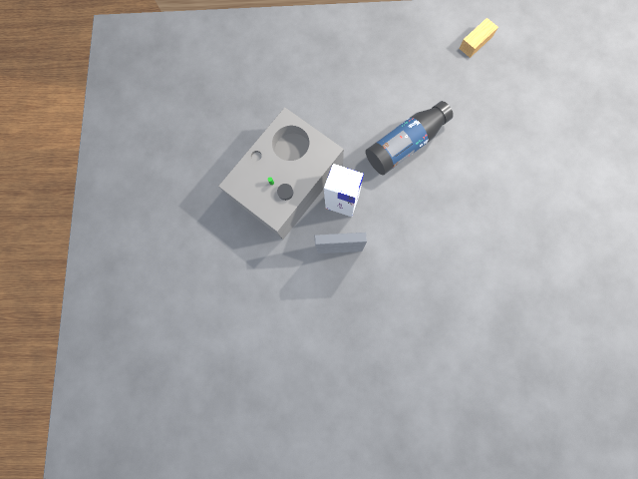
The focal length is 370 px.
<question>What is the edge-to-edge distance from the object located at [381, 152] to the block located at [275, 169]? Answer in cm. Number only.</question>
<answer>3.4</answer>
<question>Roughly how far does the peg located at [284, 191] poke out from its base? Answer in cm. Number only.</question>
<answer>0.8</answer>
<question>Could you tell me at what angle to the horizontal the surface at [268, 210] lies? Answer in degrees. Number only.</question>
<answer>0</answer>
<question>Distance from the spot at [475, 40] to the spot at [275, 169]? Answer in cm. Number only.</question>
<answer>35.6</answer>
